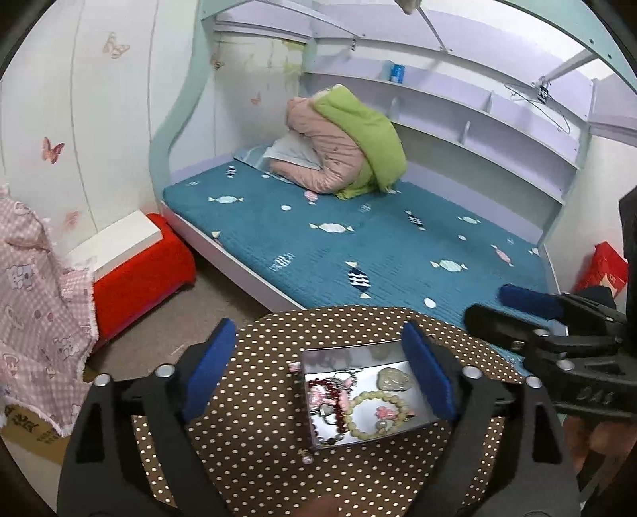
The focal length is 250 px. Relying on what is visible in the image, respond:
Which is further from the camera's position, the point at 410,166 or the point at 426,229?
the point at 410,166

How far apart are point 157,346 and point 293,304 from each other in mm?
727

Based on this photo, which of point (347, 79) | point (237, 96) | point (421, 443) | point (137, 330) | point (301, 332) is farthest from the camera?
point (347, 79)

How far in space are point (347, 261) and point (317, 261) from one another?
4.10 inches

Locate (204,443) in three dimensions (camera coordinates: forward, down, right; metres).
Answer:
(0.175, 0.189, -0.116)

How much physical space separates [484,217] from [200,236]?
62.14 inches

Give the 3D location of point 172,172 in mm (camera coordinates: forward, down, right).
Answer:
(1076, -458, -781)

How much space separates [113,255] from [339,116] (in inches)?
47.22

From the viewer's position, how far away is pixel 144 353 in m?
0.841

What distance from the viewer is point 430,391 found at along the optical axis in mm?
78

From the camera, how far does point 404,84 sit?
1.071 meters

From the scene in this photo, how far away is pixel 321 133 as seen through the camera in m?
1.058

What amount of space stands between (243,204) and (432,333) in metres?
0.950

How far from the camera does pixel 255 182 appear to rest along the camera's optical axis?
47.85 inches

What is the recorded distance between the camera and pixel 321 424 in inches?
8.29

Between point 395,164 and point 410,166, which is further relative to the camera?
point 410,166

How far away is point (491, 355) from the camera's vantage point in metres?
0.282

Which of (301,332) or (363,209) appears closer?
(301,332)

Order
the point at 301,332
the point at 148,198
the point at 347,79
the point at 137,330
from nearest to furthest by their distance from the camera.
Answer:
the point at 301,332, the point at 137,330, the point at 148,198, the point at 347,79

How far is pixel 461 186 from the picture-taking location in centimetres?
128.0

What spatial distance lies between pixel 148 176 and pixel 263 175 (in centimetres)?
64.2

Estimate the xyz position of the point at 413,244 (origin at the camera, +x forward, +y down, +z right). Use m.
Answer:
(0.961, -0.056, 0.395)

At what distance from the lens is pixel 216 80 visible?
0.984 metres
